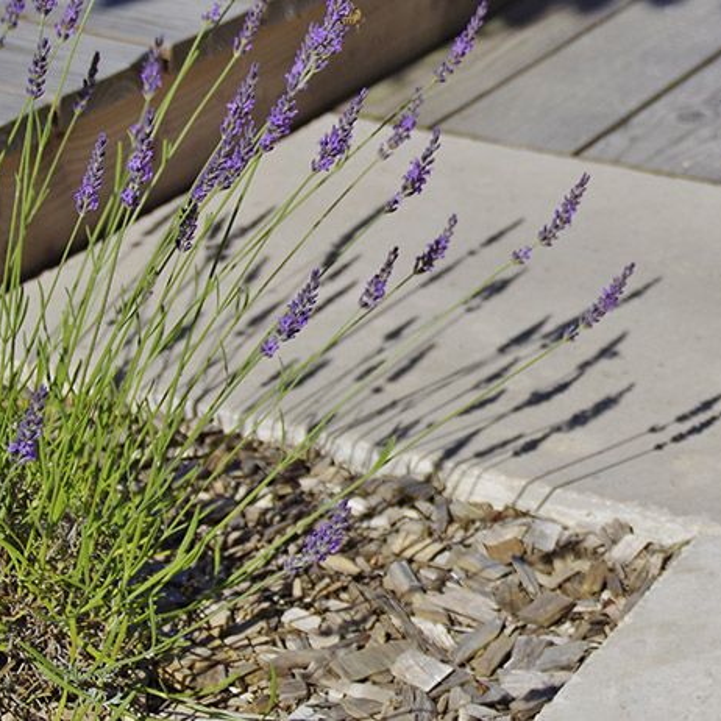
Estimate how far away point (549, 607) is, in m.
2.605
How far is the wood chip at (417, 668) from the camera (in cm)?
249.2
